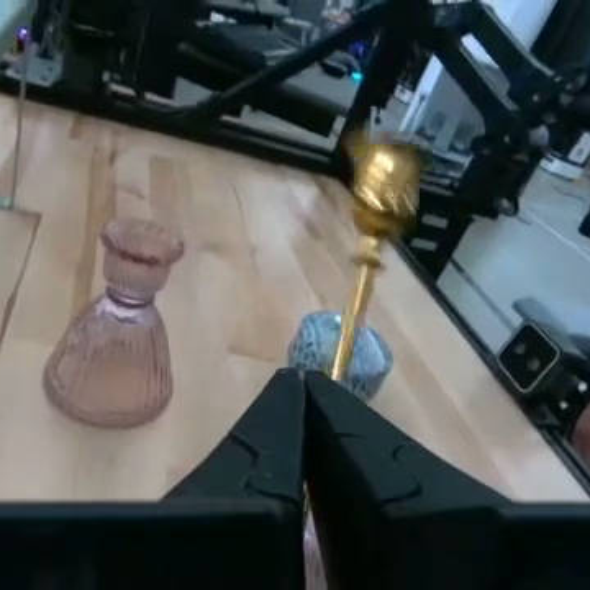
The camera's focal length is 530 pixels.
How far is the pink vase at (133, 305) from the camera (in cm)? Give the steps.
True span ≈ 10.5 cm
Edge pixels: (94, 424), (161, 224)
Apparent span = √((161 − 94)² + (424 − 224)²) = 211 px
Depth = focal length × true span ÷ apparent span = 530 × 10.5 ÷ 211 = 26.4 cm
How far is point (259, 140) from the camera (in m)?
0.742
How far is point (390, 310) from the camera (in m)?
0.479
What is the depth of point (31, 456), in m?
0.233
